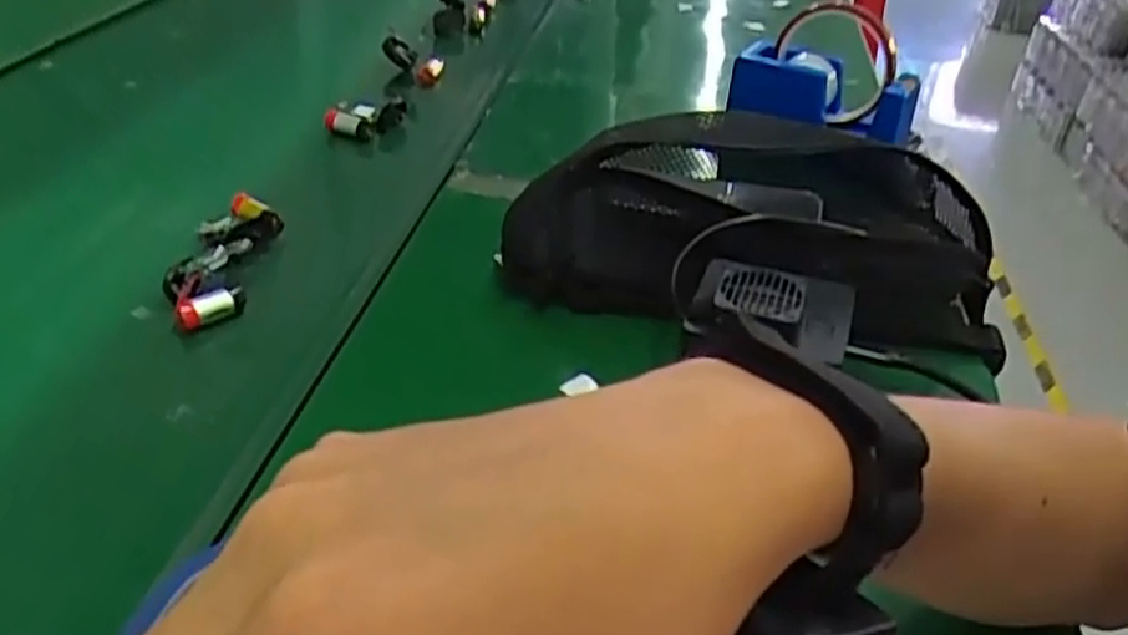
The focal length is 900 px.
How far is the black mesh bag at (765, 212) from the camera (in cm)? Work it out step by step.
Edges: (504, 218), (991, 288)
Actual span ≈ 29.5 cm
Span in pixels = √((991 - 504)² + (288 - 218)²) = 492 px
Distance = focal length · actual span / span in pixels = 900 · 29.5 / 492 = 54.0 cm
